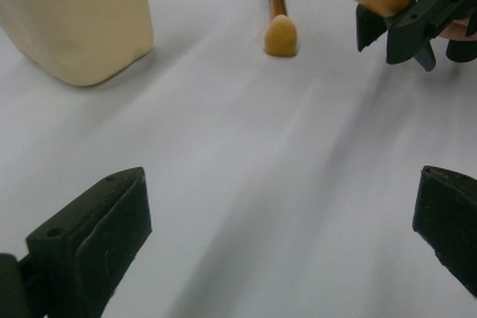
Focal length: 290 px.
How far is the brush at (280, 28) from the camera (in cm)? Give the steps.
Actual span: about 2.5 cm
Endpoints: (268, 28), (296, 28)
Span in the image = 296 - 268 = 28 px
Depth = focal length * actual span / span in the image = 290 * 2.5 / 28 = 25.9 cm
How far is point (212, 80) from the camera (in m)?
0.24
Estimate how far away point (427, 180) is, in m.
0.08
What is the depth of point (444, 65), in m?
0.29
